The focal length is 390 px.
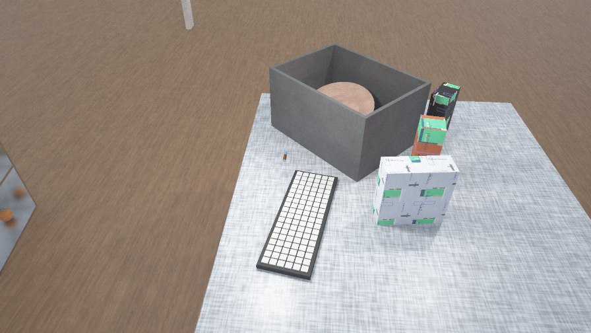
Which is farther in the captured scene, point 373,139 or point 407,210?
point 373,139

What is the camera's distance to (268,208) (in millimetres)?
1077

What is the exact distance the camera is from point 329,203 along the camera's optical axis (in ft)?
3.523

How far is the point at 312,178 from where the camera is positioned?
3.762 feet

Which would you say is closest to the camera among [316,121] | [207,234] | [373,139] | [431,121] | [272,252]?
[272,252]

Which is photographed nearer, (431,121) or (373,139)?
(431,121)

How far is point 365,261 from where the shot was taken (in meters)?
0.942

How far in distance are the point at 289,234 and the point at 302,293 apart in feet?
0.519

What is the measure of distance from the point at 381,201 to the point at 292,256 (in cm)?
25.7

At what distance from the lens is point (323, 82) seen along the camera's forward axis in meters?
1.453

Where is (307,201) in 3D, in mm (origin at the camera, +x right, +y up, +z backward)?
(31, -96, -1073)

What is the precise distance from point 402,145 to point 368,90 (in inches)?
8.70

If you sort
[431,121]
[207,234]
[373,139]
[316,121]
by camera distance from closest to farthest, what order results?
[431,121] → [373,139] → [316,121] → [207,234]

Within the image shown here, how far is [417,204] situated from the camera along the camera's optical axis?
3.241 feet

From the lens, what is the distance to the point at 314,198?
42.81 inches

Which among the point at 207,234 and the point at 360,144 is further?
the point at 207,234

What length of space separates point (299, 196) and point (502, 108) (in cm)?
92.3

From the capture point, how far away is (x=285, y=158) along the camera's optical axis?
4.042ft

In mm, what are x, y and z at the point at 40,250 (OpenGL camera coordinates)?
(-1172, -384, -1814)

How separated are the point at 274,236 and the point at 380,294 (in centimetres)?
28.5

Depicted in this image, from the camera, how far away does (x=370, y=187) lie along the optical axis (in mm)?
1142

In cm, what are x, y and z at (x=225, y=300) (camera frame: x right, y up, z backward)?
(-15.3, -29.1, -86.1)

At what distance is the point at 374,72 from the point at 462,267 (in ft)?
2.237
